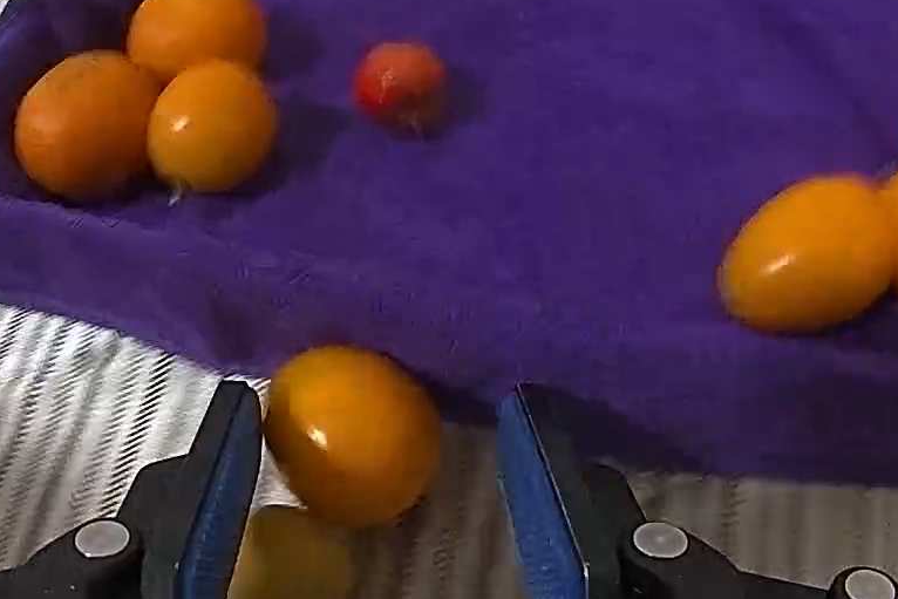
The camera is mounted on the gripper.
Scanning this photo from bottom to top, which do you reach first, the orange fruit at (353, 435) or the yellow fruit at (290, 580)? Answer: the yellow fruit
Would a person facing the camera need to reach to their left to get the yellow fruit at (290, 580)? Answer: no
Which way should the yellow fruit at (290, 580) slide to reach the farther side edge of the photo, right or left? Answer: right
